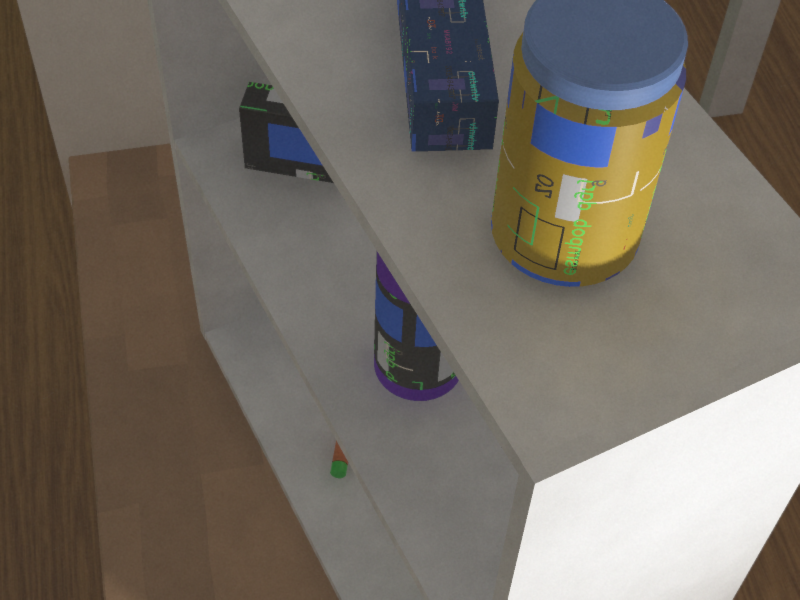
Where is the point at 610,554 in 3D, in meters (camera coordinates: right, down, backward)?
(0.113, 0.137, -0.703)

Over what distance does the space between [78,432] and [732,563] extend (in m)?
1.63

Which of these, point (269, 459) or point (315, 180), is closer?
point (315, 180)

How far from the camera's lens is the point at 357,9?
2.492 feet

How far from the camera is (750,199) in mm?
682

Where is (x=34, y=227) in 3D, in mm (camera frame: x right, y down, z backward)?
(-707, -140, -2532)

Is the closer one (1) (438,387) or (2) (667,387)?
(2) (667,387)

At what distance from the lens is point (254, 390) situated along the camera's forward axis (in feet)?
4.10

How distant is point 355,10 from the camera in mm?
759

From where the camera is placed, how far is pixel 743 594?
2124 millimetres

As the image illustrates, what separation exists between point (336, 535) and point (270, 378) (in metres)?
0.18

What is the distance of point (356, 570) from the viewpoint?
3.752 feet

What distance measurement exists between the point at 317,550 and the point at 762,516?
477 mm

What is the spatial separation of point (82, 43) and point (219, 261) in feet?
0.94

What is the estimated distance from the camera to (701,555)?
0.79 metres

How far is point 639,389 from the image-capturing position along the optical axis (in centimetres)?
61.0

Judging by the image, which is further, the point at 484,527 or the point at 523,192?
the point at 484,527
